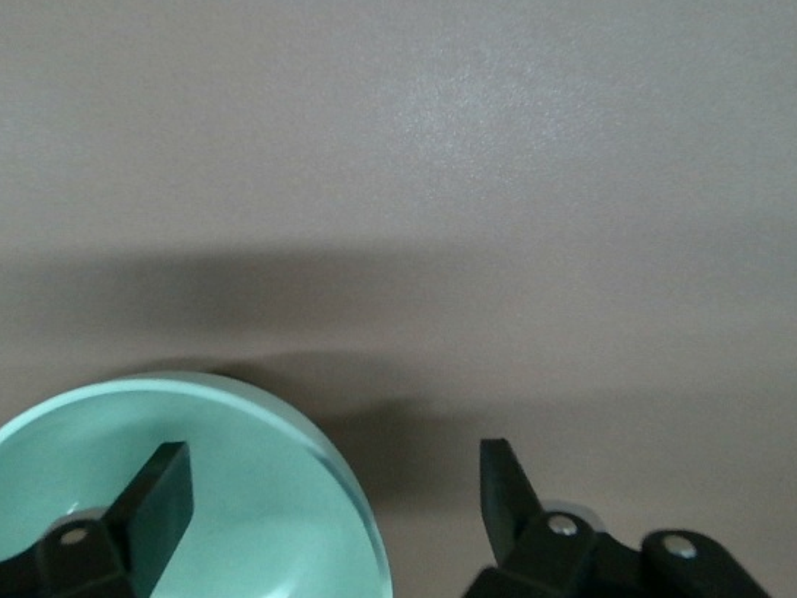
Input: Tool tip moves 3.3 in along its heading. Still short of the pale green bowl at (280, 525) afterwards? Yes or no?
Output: No.
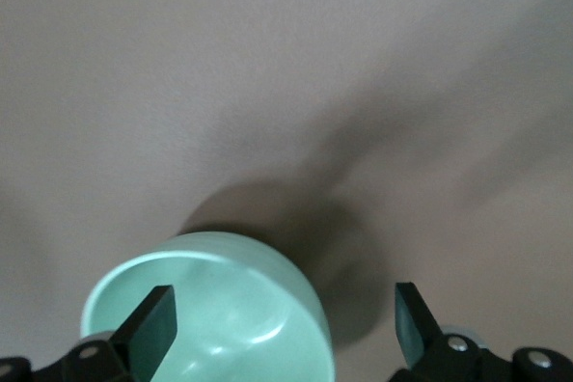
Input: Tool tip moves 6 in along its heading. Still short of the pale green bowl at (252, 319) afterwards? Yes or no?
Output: No.
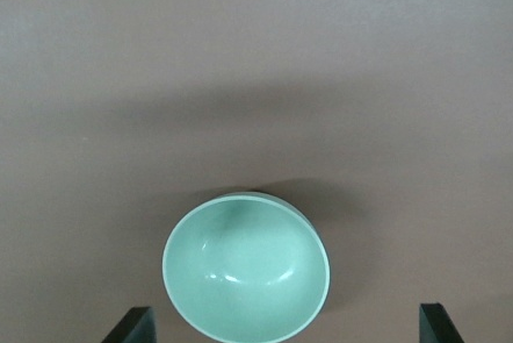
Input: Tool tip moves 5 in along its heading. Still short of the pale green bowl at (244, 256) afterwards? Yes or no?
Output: Yes.
